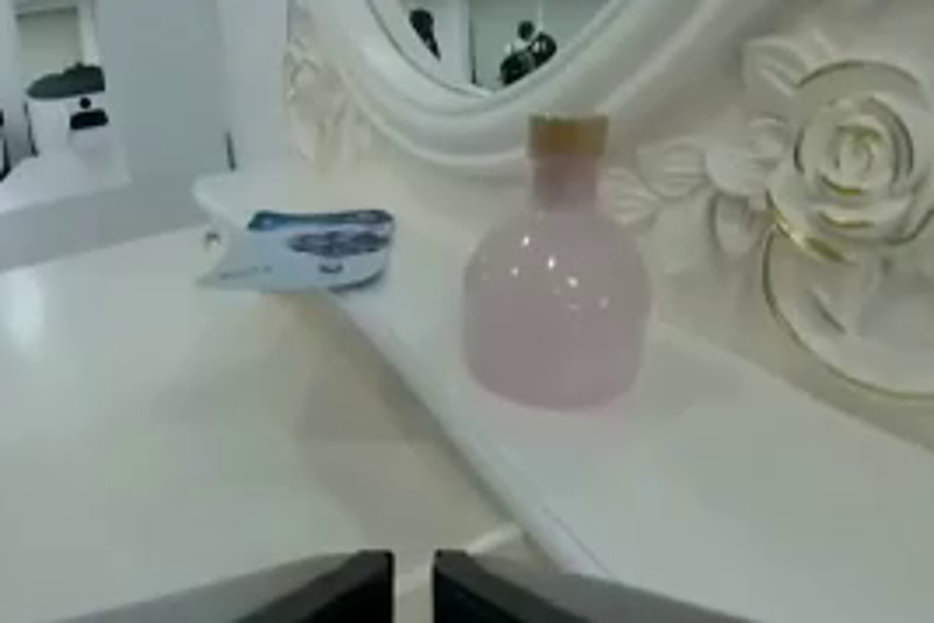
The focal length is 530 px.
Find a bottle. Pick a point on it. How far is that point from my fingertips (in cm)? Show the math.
Where the fingertips would meet: at (383, 541), depth ≈ 10.7 cm
Bottle: at (550, 288), depth ≈ 19.1 cm
Ahead = object depth − fingertip depth = 19.1 − 10.7 = 8.4 cm
Right of the fingertips ≈ 5.7 cm
Down from the fingertips ≈ -5.4 cm
Straight-line distance = √(ahead² + right² + down²) = √(8.4² + 5.7² + (-5.4)²) = 11.5 cm
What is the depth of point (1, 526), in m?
0.247
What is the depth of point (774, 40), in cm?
16.5
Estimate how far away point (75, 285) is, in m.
0.573
